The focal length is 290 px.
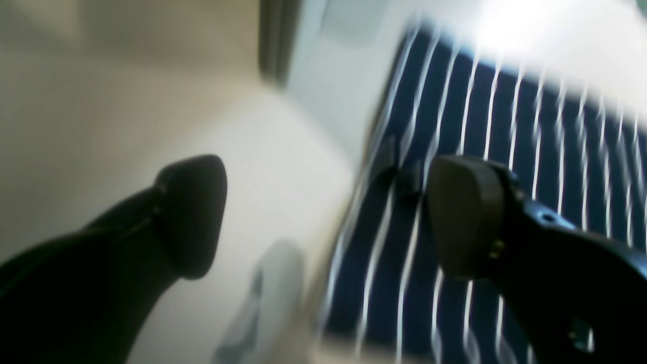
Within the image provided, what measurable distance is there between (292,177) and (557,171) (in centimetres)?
23.8

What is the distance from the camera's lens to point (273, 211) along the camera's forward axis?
21.1 cm

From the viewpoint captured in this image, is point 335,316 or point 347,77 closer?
point 335,316

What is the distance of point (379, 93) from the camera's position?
10.69 inches

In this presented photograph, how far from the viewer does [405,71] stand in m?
0.282

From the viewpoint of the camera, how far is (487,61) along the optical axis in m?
0.305

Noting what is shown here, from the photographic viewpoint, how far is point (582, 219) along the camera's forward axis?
0.239 meters

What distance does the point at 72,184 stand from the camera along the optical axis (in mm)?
196

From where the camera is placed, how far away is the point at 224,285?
0.186 meters

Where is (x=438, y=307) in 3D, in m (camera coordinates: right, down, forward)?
(0.080, 0.087, 0.197)

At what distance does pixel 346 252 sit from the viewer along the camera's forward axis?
206 mm

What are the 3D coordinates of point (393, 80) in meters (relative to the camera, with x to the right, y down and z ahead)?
(0.066, -0.096, 0.277)

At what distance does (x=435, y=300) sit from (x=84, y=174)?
0.254 metres

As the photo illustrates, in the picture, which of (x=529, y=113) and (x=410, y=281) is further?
(x=529, y=113)

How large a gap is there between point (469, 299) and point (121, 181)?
25.6cm

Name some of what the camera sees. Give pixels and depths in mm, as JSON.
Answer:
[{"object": "t-shirt", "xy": [522, 153], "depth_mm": 260}]

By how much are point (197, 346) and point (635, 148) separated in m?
0.428

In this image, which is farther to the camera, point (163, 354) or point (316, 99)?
point (316, 99)
